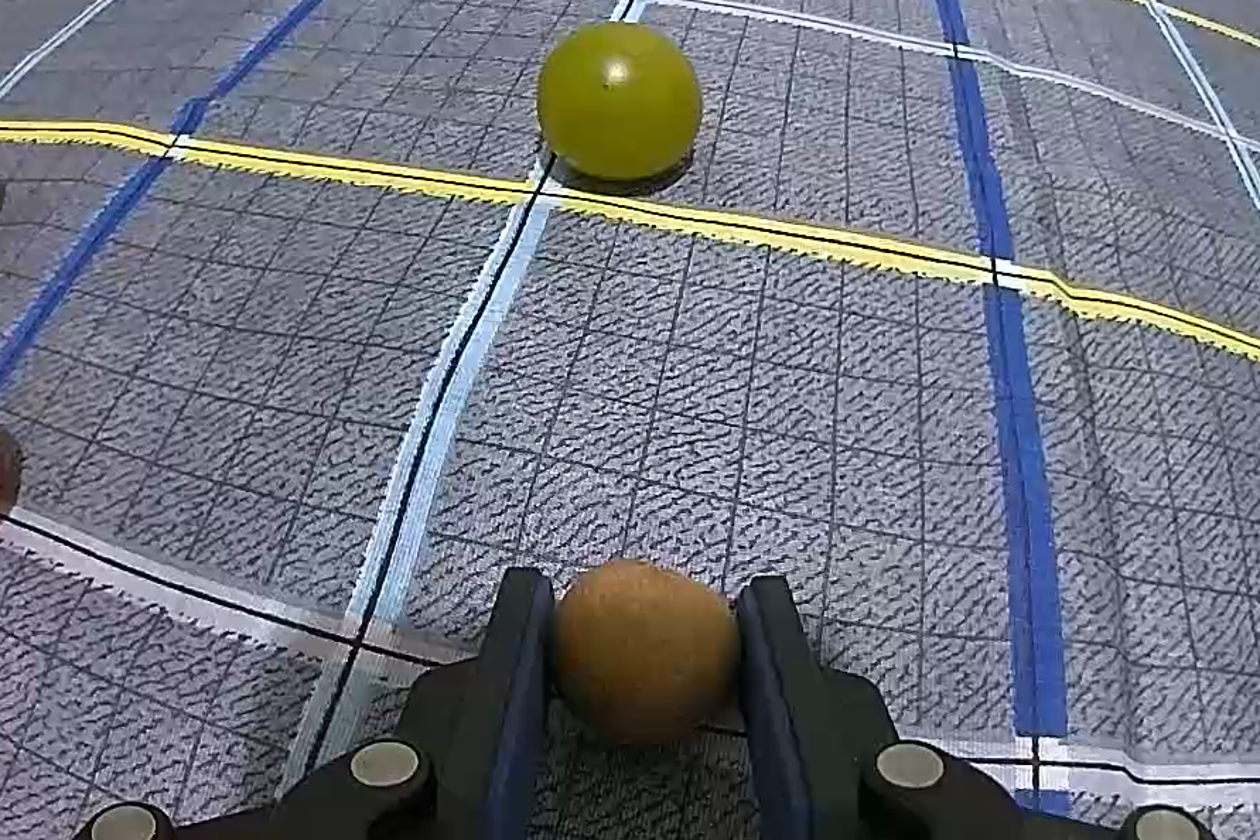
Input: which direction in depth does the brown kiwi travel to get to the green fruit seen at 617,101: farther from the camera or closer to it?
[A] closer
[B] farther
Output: [B] farther
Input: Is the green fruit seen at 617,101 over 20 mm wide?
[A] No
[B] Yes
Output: [B] Yes
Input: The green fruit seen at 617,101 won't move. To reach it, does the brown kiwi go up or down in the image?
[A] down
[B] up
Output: [B] up
